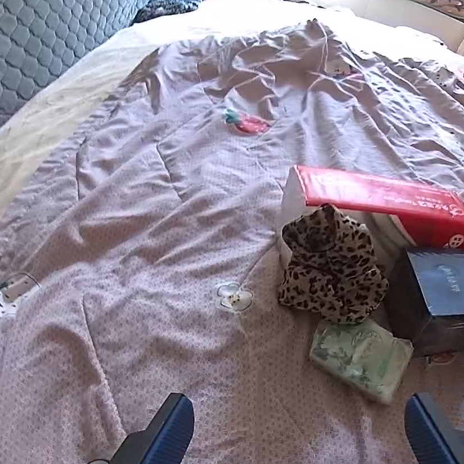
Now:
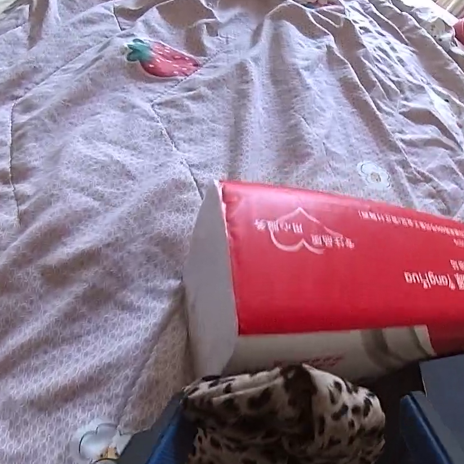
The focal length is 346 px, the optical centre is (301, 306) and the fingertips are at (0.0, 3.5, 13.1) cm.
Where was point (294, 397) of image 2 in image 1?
[327, 214]
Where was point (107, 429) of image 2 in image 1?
[234, 286]
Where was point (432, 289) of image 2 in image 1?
[400, 203]
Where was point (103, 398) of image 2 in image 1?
[233, 273]
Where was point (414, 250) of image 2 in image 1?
[392, 189]
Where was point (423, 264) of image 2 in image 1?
[396, 194]
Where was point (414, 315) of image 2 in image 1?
[389, 211]
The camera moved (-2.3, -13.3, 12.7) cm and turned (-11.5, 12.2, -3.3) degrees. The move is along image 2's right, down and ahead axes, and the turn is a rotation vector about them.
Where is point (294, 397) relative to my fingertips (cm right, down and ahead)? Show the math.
Same point in image 1: (327, 214)
Lens distortion: small
With the camera's turn undone = (327, 214) rotated by (11.5, -12.2, 3.3) degrees = (260, 133)
Parallax in y = 133 - 397 = -264 px
Pixels from centre = 133 - 306 = -173 px
Depth = (focal length * move down - pixels from centre * move ahead) / parallax = (346 * (-13.3) - (-173) * 12.7) / (-264) = (-4601.8 - (-2197.1)) / (-264) = -2404.7 / (-264) = 9.1 cm
Right of the camera = (x - centre x) * depth / focal length = (294 - 301) * 9.1 / 346 = -0.2 cm
Down from the camera = (y - centre y) * depth / focal length = (397 - 306) * 9.1 / 346 = 2.4 cm
From the fingertips = (right, down, depth) - fingertips = (-0.2, 2.4, 9.1) - (0.0, 3.5, 13.1) = (-0.2, -1.1, -4.0) cm
Between the fingers? no
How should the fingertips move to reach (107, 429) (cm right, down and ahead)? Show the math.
Same point in image 1: (234, 286)
Lens distortion: too large to triangulate
Depth ~ 13.3 cm
Right of the camera ~ -8.9 cm
Down from the camera ~ 5.6 cm
From the fingertips = (right, down, depth) - fingertips = (-8.9, 5.6, 13.3) - (0.0, 3.5, 13.1) = (-8.9, 2.1, 0.2) cm
Between the fingers? no
